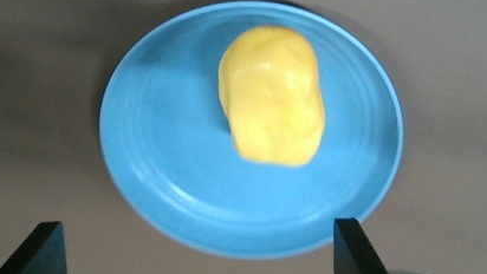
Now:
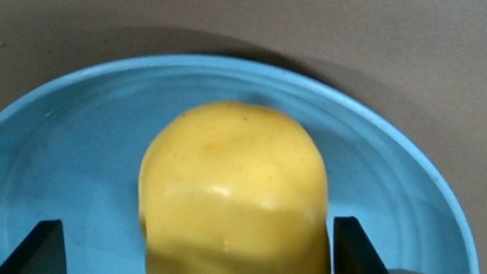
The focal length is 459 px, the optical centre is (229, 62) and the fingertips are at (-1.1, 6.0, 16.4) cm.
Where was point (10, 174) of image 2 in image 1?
[140, 76]
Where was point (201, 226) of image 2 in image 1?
[257, 84]
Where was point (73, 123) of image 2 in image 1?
[176, 45]
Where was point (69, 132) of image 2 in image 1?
[173, 51]
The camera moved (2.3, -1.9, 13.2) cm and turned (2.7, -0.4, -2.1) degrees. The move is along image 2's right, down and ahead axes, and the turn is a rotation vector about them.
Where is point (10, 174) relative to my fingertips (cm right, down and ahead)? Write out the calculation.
Match in image 1: (140, 76)
Lens distortion: small
Corrected for the turn = (140, 76) rotated by (-2.7, 0.4, 2.1) degrees = (142, 94)
Disparity in x = 142 - 10 = 132 px
Pixels from centre = 142 - 229 = -87 px
Depth = (focal length * move right - pixels from centre * move ahead) / disparity = (459 * 2.3 - (-87) * 13.2) / 132 = (1055.7 - (-1148.4)) / 132 = 2204.1 / 132 = 16.7 cm
Right of the camera = (x - centre x) * depth / focal length = (10 - 229) * 16.7 / 459 = -8.0 cm
Down from the camera = (y - centre y) * depth / focal length = (174 - 62) * 16.7 / 459 = 4.1 cm
Offset = (right, down, depth) - fingertips = (-8.0, 4.1, 16.7) - (-1.1, 6.0, 16.4) = (-6.9, -1.9, 0.3) cm
Would the fingertips close on that exact spot? no
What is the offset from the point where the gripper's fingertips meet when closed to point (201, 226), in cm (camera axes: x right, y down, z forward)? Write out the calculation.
Match in image 1: (257, 84)
Lens distortion: small
Corrected for the turn = (257, 84) rotated by (-2.7, 0.4, 2.1) degrees = (259, 107)
Disparity in y = 107 - 226 = -119 px
Pixels from centre = 107 - 62 = 45 px
Depth = (focal length * move down - pixels from centre * move ahead) / disparity = (459 * (-1.9) - 45 * 13.2) / (-119) = (-872.1 - 594) / (-119) = -1466.1 / (-119) = 12.3 cm
Right of the camera = (x - centre x) * depth / focal length = (201 - 229) * 12.3 / 459 = -0.8 cm
Down from the camera = (y - centre y) * depth / focal length = (226 - 62) * 12.3 / 459 = 4.4 cm
Offset = (right, down, depth) - fingertips = (-0.8, 4.4, 12.3) - (-1.1, 6.0, 16.4) = (0.3, -1.6, -4.1) cm
Would the fingertips close on that exact spot? no
